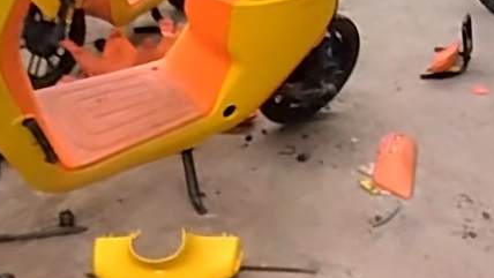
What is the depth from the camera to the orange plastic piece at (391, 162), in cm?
182.2
